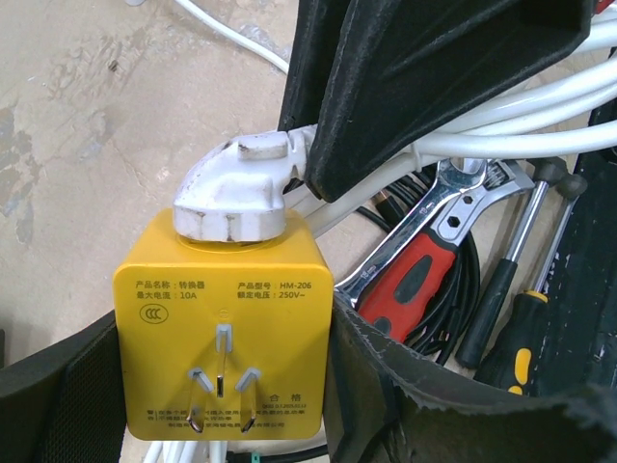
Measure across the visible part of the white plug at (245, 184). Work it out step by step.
Physical size: about 2.9 cm
Endpoints: (239, 136), (254, 241)
Apparent size = sqrt((254 - 239)^2 + (241 - 136)^2) = 106 px
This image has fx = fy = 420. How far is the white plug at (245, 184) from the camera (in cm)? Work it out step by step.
Depth = focal length * physical size / apparent size = 420 * 2.9 / 106 = 11.5 cm
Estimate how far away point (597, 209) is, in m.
0.310
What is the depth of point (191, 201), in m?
0.116
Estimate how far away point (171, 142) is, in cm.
32.7
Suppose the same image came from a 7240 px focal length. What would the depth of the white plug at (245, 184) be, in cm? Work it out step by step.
Depth = focal length * physical size / apparent size = 7240 * 2.9 / 106 = 198.1 cm
